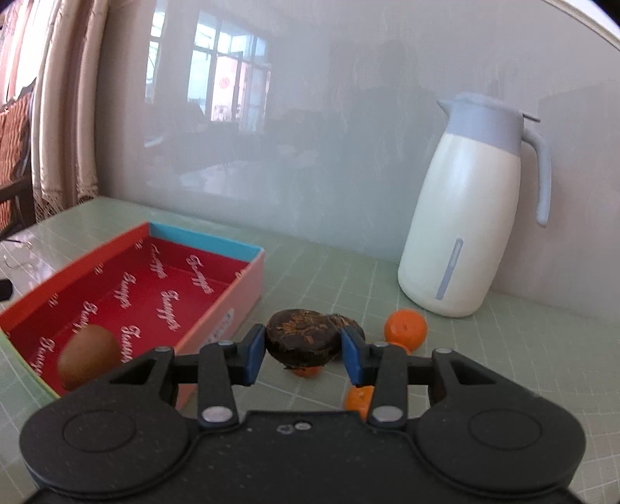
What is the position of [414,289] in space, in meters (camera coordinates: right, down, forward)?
(0.135, 0.030, 0.337)

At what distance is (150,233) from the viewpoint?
331 millimetres

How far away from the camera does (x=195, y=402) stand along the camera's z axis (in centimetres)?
18.9

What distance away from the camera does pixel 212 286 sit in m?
0.323

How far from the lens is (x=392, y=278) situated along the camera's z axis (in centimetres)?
39.4

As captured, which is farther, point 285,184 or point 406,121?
point 285,184

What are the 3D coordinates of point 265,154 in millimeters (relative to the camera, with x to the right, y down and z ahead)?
(-63, -183, 457)

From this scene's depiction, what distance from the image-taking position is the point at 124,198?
611 mm

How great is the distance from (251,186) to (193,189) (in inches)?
5.29

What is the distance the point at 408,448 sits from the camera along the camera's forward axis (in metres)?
0.046

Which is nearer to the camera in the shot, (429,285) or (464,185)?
(464,185)

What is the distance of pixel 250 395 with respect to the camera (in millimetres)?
206

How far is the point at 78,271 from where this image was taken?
229 millimetres

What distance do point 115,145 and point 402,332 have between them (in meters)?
0.726

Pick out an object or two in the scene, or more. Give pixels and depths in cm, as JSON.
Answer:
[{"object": "grey lid", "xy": [483, 123], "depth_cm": 23.7}, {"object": "brown kiwi", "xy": [88, 354], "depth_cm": 15.6}, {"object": "red box", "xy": [163, 294], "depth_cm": 29.4}, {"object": "dark brown wrinkled fruit", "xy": [300, 343], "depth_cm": 12.5}]

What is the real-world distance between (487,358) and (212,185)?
517mm

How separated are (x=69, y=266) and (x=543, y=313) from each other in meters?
0.640

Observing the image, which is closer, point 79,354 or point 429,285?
point 79,354
